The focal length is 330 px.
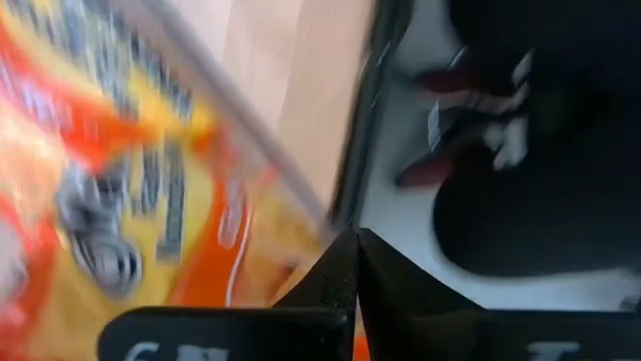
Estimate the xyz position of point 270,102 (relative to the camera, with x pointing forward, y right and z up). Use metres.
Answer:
(0.241, -0.039, 0.060)

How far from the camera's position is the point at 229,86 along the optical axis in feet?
0.767

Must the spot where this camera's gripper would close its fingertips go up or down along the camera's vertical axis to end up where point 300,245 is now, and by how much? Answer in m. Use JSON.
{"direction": "down", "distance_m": 0.030}

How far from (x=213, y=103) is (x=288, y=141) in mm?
60

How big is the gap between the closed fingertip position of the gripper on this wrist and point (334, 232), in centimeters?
15.5

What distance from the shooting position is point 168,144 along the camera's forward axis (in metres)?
0.225

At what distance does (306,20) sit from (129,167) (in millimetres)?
164

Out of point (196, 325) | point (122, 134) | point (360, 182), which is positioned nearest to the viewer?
point (196, 325)

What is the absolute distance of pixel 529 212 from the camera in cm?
43.2

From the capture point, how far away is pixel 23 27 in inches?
7.69

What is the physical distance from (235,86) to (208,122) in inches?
1.28

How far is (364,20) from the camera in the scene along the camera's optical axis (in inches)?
9.78

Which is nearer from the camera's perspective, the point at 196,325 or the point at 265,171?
the point at 196,325

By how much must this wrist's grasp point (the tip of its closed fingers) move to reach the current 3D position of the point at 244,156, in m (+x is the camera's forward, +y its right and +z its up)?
(0.133, -0.069, 0.039)

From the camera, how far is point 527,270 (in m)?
0.434

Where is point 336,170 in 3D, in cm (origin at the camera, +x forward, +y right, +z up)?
(25.7, 1.0, 1.0)

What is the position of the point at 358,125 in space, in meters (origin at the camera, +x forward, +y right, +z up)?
(0.254, 0.027, 0.045)

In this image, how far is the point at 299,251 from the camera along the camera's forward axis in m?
0.259

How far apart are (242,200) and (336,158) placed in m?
0.078

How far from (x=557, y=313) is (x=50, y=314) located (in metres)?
0.288

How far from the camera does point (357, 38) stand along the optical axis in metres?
0.248

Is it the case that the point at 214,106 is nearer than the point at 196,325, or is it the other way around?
the point at 196,325

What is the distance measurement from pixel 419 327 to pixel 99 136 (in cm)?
23.5

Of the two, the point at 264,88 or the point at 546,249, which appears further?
the point at 546,249

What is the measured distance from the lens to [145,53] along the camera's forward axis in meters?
0.217

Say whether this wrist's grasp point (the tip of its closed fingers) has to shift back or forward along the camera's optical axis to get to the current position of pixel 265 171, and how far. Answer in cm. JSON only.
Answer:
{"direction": "forward", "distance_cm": 13.8}

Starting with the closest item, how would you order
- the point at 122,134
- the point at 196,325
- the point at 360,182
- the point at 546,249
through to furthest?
the point at 196,325
the point at 122,134
the point at 360,182
the point at 546,249
